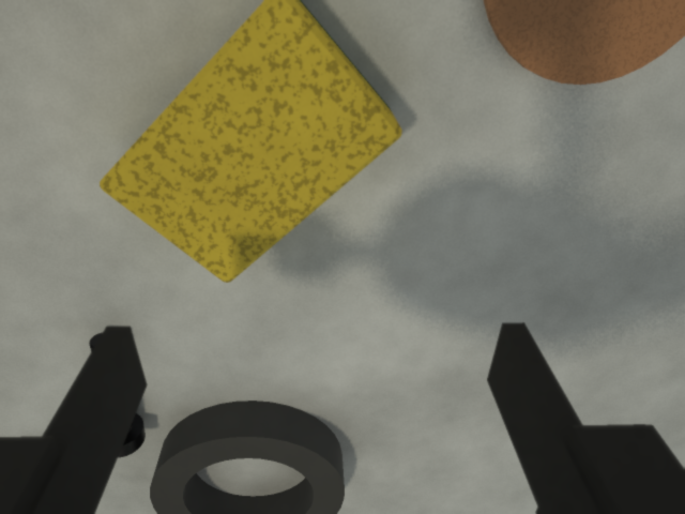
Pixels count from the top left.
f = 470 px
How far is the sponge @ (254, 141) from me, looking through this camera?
The distance from the camera to the sponge @ (254, 141) is 15.7 cm.
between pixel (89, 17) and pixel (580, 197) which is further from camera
Looking at pixel (89, 17) and pixel (580, 197), the one further back is pixel (580, 197).
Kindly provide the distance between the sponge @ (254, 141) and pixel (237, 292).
The sponge @ (254, 141) and pixel (237, 292) are 9.0 cm apart.
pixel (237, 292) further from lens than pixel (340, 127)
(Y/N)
Y
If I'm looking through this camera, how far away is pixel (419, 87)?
The estimated depth of pixel (419, 87) from the camera is 17.9 cm.
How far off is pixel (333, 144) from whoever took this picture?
The camera is separated from pixel (333, 144) by 15.9 cm.
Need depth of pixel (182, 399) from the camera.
Looking through the camera, pixel (182, 399) is about 26.1 cm away.
